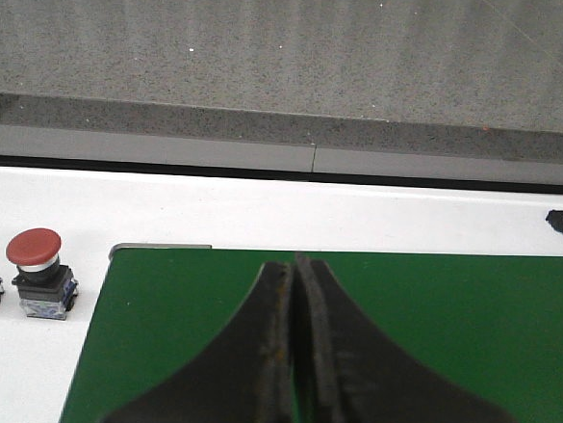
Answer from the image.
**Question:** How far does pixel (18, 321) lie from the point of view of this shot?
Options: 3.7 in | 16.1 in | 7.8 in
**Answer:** 16.1 in

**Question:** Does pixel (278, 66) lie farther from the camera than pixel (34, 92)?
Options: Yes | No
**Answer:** Yes

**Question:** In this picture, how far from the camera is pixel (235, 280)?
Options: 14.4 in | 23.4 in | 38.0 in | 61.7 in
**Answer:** 14.4 in

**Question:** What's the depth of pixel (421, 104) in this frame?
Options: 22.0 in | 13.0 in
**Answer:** 22.0 in

